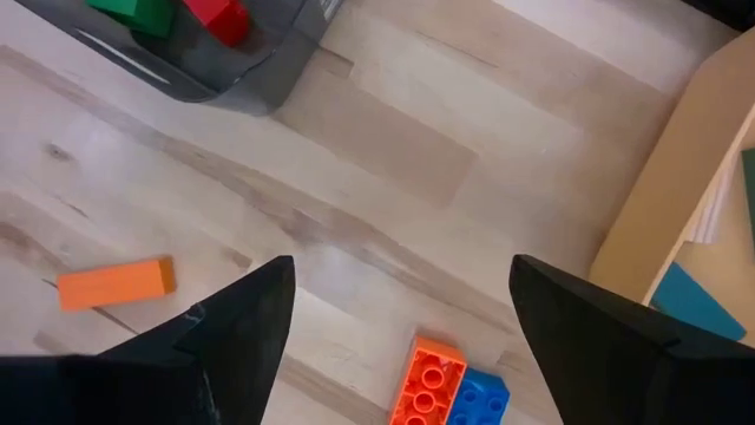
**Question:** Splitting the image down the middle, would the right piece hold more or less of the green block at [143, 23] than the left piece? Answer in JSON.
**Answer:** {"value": "less"}

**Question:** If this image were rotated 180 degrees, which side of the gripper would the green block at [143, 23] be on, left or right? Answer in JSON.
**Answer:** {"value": "right"}

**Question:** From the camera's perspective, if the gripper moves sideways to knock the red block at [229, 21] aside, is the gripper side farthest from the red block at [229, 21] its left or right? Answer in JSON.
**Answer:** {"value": "right"}

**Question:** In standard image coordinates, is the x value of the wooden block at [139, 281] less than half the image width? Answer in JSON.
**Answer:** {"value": "yes"}

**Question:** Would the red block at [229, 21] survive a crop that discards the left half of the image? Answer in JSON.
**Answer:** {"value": "no"}

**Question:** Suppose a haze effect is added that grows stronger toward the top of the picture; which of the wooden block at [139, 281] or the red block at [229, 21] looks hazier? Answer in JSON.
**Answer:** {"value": "the red block"}

